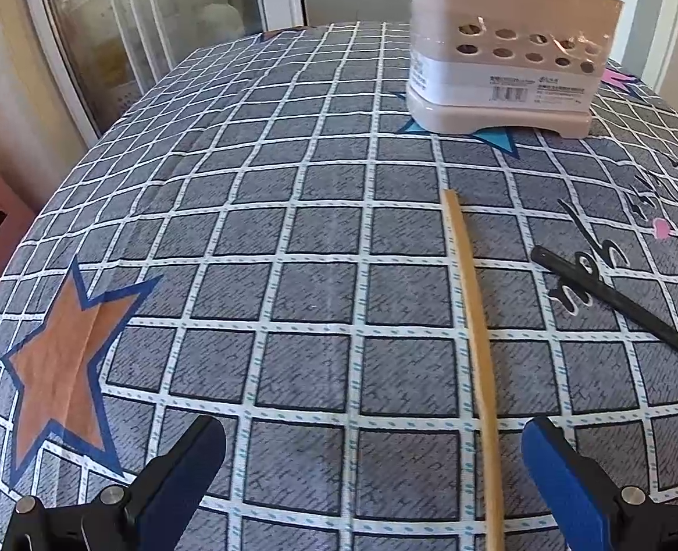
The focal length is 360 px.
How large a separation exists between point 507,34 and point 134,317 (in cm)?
27.9

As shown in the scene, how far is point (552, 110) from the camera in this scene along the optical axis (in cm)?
21.9

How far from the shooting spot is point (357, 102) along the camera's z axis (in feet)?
0.930

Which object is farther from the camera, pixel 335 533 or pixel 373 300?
pixel 373 300

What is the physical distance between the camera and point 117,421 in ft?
0.442

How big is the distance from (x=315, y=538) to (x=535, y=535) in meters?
0.080

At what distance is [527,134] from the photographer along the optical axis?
0.237 metres

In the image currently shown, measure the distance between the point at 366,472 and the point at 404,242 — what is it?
0.109m

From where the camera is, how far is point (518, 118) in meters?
0.224

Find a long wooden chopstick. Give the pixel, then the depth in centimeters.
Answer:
[477, 361], 12.9 centimeters

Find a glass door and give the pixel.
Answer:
(149, 17)

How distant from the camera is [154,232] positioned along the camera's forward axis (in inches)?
8.26

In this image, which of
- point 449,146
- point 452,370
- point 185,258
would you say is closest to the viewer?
point 452,370

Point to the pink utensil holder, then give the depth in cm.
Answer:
(509, 67), 19.5 cm

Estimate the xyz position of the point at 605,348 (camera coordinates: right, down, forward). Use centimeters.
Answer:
(12.0, 3.0, 12.7)

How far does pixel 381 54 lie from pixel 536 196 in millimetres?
295

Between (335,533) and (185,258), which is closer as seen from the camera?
(335,533)

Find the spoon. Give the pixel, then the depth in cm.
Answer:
(617, 305), 13.7 cm

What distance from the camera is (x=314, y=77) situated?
13.14 inches

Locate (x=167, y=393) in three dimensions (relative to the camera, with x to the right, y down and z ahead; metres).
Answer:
(-0.078, 0.050, 0.141)

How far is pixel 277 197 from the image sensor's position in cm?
21.0
